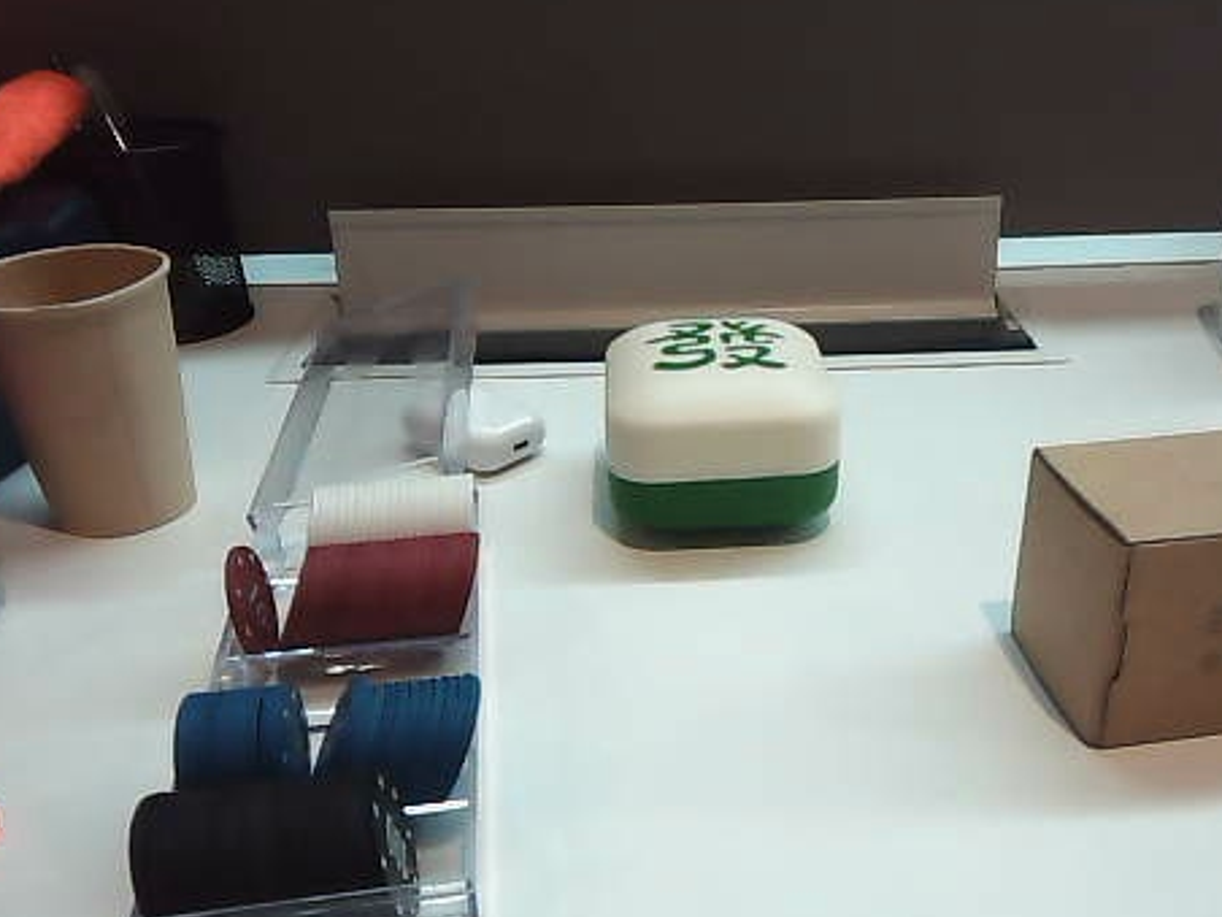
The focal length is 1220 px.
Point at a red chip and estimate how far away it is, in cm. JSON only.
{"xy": [244, 574], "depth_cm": 37.7}
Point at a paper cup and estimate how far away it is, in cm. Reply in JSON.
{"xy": [68, 325], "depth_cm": 42.0}
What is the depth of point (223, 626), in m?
0.418
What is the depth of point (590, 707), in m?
0.375
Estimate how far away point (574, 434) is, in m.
0.550
